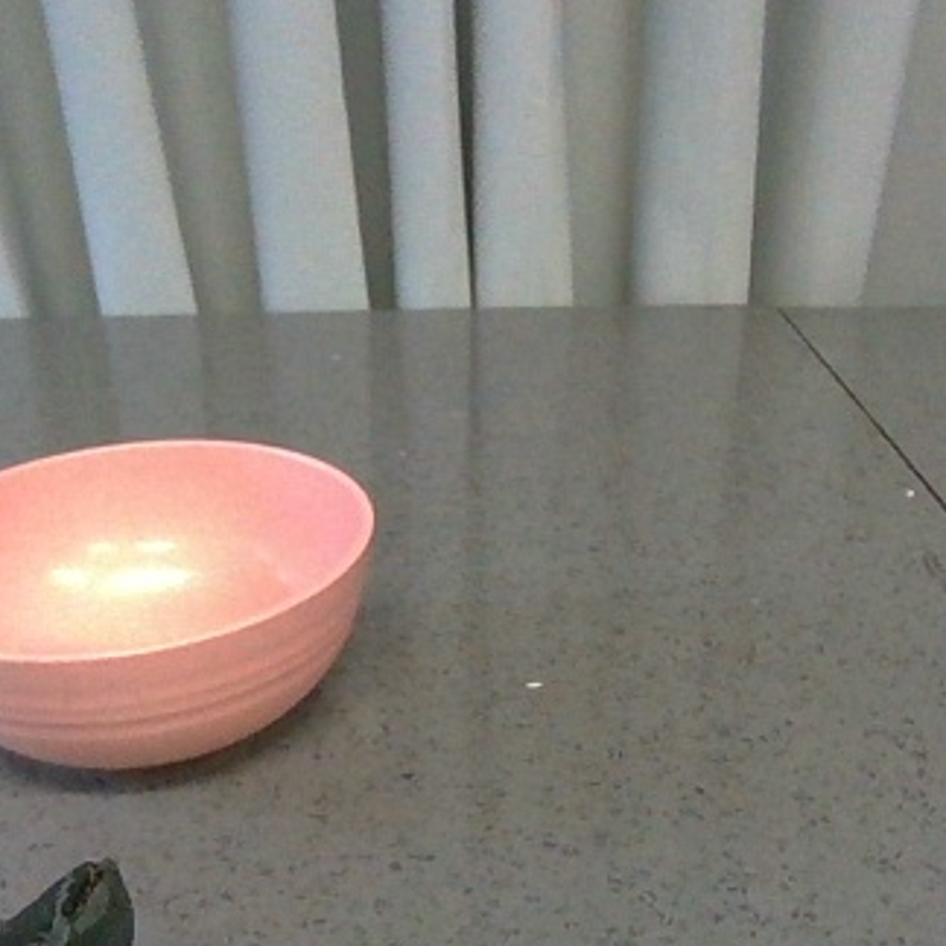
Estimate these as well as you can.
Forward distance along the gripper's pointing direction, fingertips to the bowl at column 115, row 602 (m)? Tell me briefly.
Still 0.261m.
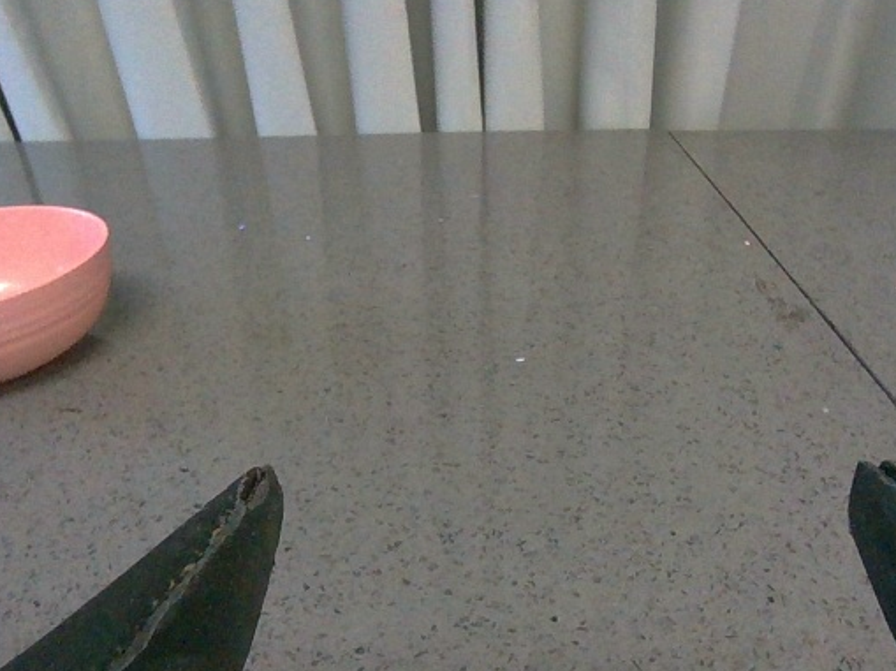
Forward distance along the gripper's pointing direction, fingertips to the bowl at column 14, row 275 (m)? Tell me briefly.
Still 0.278m.
